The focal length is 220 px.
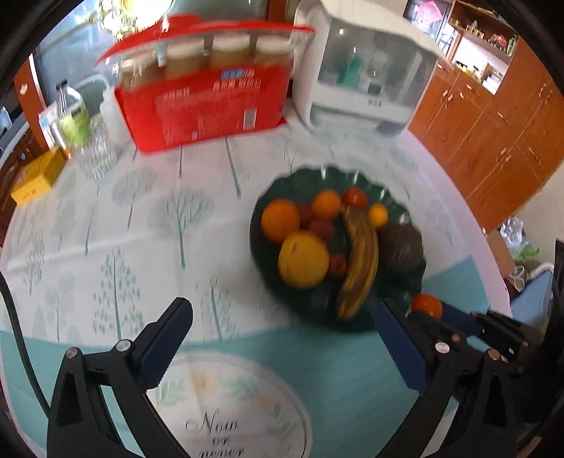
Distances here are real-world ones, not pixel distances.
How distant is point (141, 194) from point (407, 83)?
1.723 ft

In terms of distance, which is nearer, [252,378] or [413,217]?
[252,378]

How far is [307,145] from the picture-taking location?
0.375 metres

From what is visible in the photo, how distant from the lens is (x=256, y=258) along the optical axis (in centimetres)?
22.8

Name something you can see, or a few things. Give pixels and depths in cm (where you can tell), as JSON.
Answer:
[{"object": "white appliance", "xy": [367, 81], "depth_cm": 29.8}, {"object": "bottle", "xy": [72, 116]}, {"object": "white round plate", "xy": [229, 412], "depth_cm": 16.6}, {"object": "tomato", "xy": [427, 305], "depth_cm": 13.7}, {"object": "glass", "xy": [97, 151]}, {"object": "green plate", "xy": [392, 209], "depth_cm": 29.8}]

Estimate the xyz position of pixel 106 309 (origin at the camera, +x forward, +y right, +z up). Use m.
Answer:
(0.193, -0.217, -0.088)

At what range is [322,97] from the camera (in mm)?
315

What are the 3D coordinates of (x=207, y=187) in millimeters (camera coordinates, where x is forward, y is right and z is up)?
(299, -107, 74)

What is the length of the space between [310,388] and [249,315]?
10.6 centimetres

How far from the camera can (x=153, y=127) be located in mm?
271

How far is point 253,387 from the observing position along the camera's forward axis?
18.5 centimetres

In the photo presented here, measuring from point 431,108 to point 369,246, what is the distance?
2008 millimetres

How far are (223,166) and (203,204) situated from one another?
8.0cm

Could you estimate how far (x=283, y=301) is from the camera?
210 mm

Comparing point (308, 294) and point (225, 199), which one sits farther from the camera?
point (225, 199)

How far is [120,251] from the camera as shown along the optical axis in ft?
0.764

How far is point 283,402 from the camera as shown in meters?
0.179

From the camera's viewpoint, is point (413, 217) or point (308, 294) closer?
point (308, 294)
